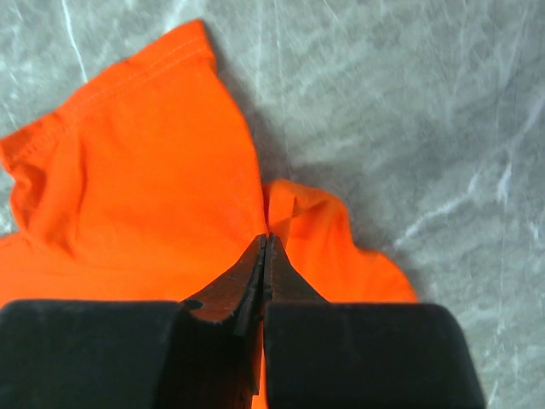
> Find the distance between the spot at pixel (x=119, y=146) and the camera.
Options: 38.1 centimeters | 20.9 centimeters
20.9 centimeters
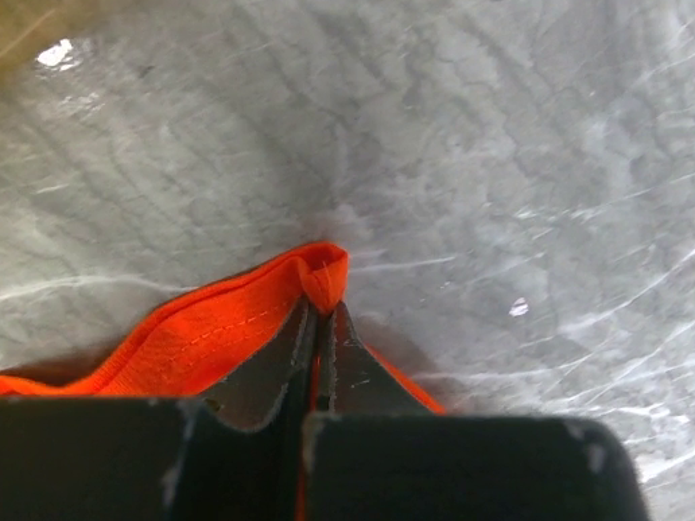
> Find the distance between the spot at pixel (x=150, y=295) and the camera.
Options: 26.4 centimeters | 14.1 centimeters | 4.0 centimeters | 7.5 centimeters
14.1 centimeters
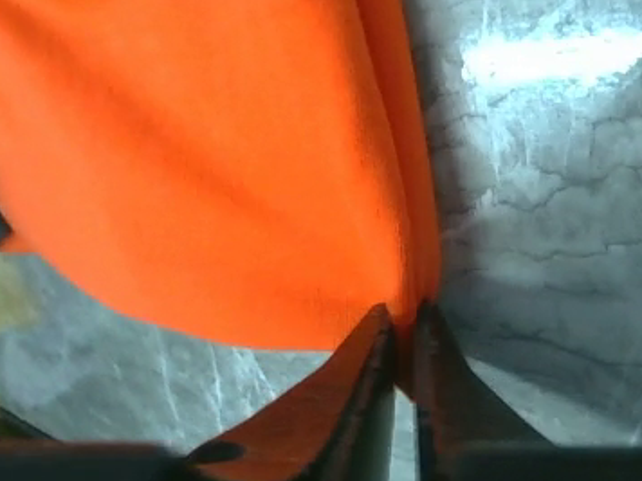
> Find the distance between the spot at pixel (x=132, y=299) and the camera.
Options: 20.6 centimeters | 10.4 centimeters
20.6 centimeters
